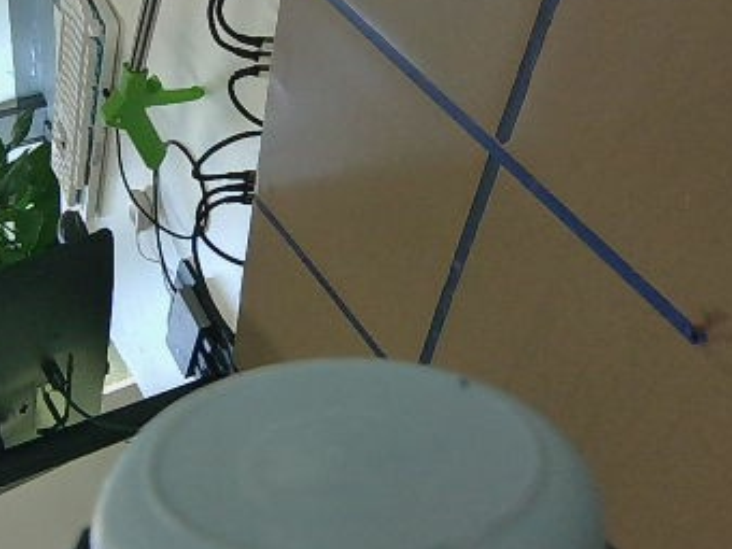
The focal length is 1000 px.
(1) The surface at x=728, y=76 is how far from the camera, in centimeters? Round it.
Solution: Somewhere near 45 cm.
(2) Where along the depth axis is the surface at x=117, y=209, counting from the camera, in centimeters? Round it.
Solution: Looks like 143 cm.
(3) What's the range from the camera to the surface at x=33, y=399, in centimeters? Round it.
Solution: Roughly 117 cm.
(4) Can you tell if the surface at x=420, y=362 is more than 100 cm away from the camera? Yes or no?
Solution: No.
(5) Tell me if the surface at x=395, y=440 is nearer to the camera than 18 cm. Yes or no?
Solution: Yes.
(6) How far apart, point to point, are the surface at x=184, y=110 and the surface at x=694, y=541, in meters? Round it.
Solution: Roughly 0.75 m.
